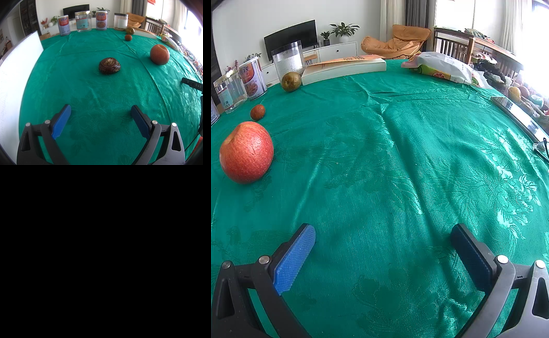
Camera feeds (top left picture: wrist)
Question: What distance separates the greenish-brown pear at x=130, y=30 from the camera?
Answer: around 0.314 m

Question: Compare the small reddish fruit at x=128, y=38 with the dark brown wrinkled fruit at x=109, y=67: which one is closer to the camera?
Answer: the dark brown wrinkled fruit

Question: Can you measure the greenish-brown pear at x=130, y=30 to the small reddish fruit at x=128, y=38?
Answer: around 0.108 m

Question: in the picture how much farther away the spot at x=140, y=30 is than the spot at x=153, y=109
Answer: around 0.244 m

